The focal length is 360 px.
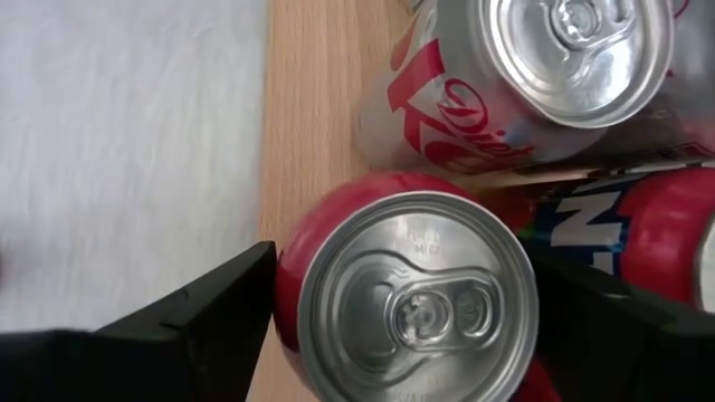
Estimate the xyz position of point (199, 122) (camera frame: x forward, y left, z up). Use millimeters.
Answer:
(235, 102, 51)

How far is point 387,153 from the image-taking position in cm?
16.1

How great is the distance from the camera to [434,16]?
10.3 centimetres

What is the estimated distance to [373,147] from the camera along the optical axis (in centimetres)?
17.5

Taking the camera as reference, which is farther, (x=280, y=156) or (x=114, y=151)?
(x=114, y=151)

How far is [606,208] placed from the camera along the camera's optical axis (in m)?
0.128

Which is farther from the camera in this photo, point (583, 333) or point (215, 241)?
point (215, 241)

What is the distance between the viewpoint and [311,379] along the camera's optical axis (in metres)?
0.079

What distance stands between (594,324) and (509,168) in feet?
0.200

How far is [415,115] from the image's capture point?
120 mm

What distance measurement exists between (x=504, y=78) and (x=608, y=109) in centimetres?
3.1

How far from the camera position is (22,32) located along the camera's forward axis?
21.6 centimetres

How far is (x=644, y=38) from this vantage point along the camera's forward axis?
102 millimetres

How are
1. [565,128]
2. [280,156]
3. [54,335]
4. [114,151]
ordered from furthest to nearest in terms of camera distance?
[114,151]
[280,156]
[565,128]
[54,335]

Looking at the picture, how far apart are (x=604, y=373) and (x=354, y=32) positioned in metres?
0.198

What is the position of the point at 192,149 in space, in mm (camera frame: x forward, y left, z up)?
(233, 106, 34)

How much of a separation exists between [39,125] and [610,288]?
28.8 cm

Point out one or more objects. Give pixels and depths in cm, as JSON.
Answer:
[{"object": "red can", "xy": [408, 302], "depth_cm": 8.3}, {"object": "Diet Coke can", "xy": [525, 77], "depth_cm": 9.3}, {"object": "board", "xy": [307, 123], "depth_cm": 20.3}]
